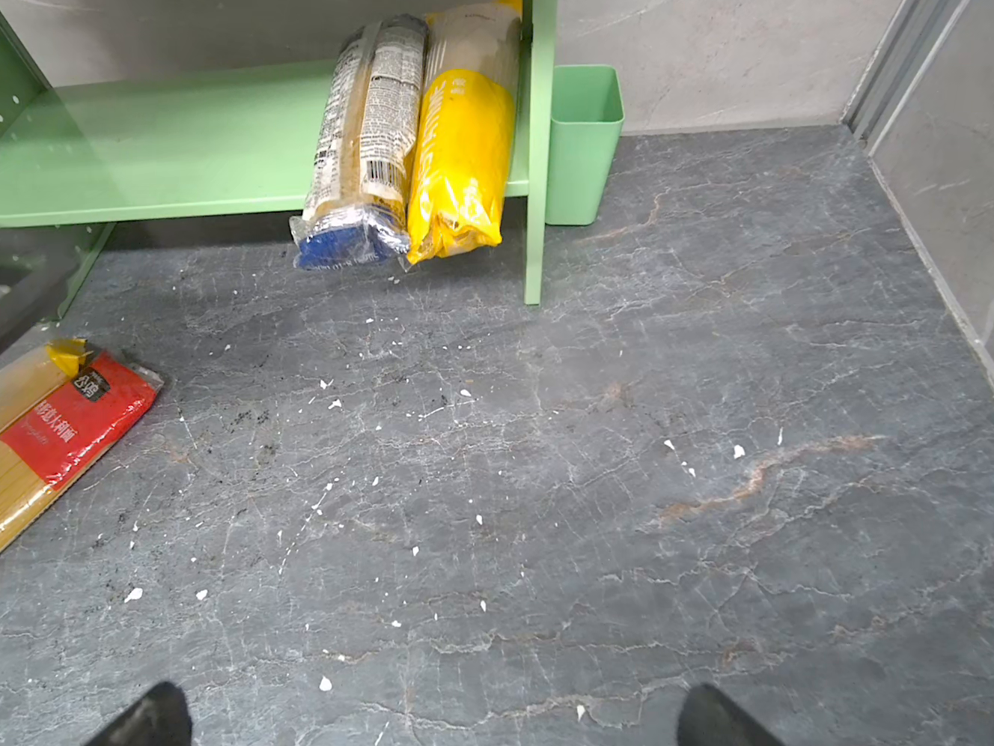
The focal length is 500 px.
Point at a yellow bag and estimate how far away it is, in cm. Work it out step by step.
Position in the image: (470, 116)
Opposite edges: (420, 125), (514, 135)
Size in pixels = √((514 - 420)² + (135 - 125)²) = 95 px
Real size ≈ 6.5 cm
Depth = focal length · real size / size in pixels = 500 · 6.5 / 95 = 34.2 cm
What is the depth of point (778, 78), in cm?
54.2
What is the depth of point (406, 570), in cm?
35.2
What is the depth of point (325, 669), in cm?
32.5
